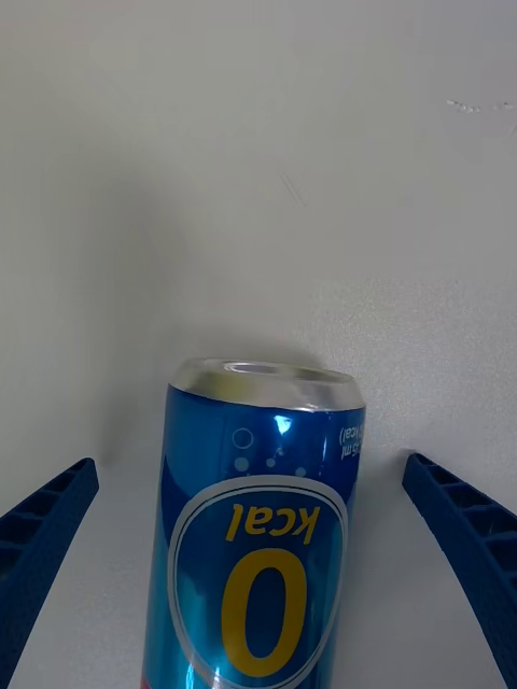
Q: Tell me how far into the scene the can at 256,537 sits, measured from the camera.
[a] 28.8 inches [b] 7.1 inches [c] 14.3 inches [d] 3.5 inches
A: [d]
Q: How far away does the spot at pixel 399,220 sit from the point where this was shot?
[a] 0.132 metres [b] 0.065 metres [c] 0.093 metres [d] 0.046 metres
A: [a]
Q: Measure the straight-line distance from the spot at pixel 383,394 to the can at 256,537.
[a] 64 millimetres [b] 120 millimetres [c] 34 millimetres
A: [a]
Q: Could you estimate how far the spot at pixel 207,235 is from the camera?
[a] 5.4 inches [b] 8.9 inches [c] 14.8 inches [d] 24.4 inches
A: [a]
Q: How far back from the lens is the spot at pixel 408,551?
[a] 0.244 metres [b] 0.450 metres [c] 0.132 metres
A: [c]
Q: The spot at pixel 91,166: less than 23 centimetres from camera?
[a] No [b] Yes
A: [b]
